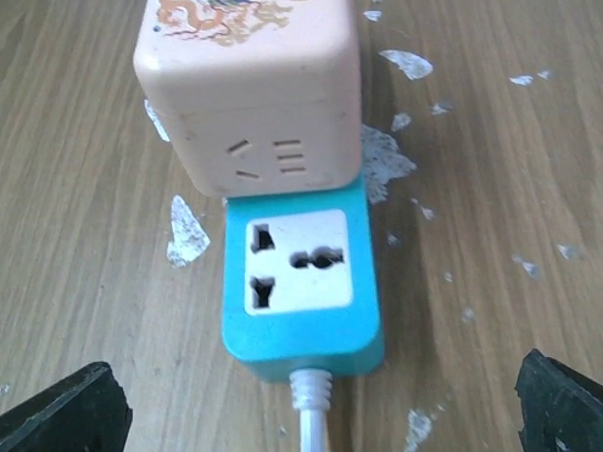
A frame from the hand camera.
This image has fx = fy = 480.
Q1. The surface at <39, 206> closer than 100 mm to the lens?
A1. no

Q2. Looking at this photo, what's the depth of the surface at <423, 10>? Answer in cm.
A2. 24.1 cm

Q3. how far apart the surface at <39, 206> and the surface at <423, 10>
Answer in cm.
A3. 21.1 cm

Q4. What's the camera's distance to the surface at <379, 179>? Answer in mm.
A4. 198 mm

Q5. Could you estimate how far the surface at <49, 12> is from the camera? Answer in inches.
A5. 11.7 in

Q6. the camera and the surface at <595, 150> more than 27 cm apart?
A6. no

